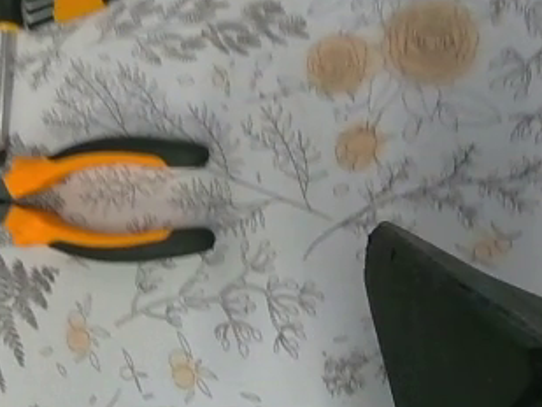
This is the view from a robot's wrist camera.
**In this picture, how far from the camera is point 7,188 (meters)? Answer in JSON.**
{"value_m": 0.332}

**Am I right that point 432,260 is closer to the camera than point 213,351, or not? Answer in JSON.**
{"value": true}

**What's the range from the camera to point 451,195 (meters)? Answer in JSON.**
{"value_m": 0.305}

